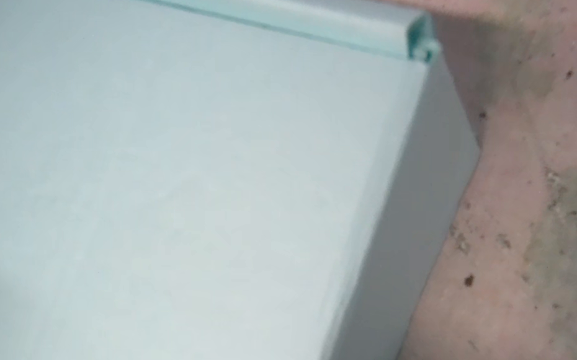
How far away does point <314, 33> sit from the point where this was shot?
8.2 cm.
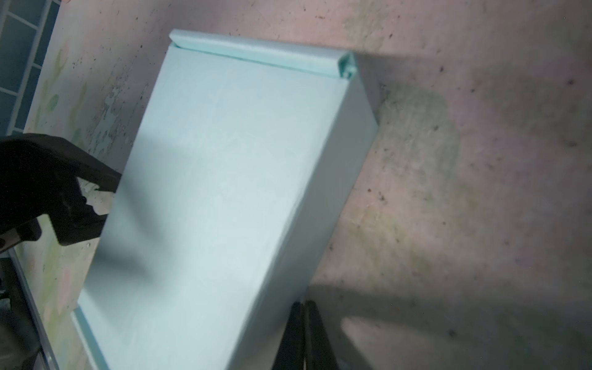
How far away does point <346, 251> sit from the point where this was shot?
9.4 cm.
